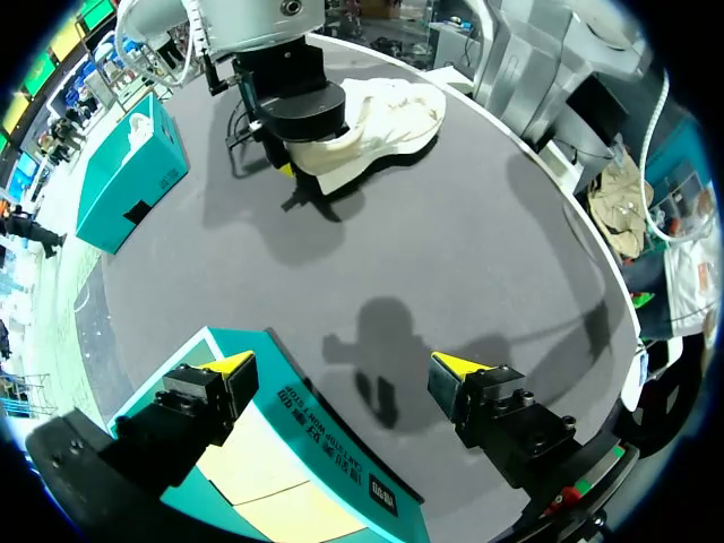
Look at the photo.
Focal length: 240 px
deeper of the surface at [485, 152] and the surface at [278, 454] - The surface at [485, 152].
closest between the surface at [214, 294] and the surface at [257, 165] - The surface at [214, 294].
distance camera to the surface at [542, 166] - 15 inches.
camera range to the surface at [220, 283] - 13 inches.
estimated depth of the surface at [441, 180] - 14 inches.
real distance the surface at [257, 165] to the surface at [485, 152] - 17 inches.
